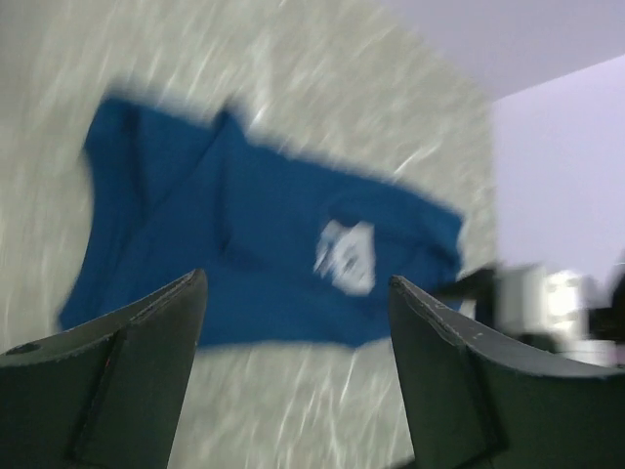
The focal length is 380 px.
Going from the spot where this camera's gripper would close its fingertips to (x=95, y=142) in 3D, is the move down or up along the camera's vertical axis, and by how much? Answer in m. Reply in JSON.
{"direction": "up", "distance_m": 0.095}

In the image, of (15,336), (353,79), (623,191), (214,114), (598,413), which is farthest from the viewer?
(623,191)

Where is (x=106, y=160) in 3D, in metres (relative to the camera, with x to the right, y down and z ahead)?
(-0.169, -0.063, 0.315)

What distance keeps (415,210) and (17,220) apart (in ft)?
1.644

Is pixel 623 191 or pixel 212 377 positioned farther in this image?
pixel 623 191

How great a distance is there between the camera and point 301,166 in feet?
1.484

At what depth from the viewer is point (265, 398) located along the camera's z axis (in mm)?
400

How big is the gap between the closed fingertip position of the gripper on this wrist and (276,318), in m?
0.273

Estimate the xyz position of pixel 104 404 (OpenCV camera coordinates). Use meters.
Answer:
(-0.043, 0.034, 0.078)

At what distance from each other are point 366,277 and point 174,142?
30.2cm

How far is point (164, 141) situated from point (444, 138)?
0.554 m

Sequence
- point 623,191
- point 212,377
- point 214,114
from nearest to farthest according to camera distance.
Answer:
1. point 212,377
2. point 214,114
3. point 623,191

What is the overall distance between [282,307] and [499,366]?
1.190 feet

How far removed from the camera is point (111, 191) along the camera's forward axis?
1.035 ft

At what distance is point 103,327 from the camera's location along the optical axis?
0.294ft

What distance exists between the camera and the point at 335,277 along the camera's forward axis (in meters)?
0.479

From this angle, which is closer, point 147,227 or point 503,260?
point 147,227

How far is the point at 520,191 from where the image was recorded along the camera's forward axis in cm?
84.2

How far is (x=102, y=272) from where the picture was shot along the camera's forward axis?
0.305 m

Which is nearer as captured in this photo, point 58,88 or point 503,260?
point 58,88

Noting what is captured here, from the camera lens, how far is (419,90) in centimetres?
67.9

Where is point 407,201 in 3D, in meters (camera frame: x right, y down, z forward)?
(0.150, -0.055, 0.592)

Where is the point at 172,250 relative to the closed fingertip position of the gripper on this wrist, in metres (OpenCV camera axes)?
(-0.118, -0.006, 0.192)

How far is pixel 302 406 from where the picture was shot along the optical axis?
432 millimetres

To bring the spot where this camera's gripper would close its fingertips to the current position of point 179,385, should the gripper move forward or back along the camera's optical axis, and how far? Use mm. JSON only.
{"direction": "back", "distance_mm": 28}

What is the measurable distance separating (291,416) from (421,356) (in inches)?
14.15

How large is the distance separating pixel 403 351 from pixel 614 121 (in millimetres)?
866
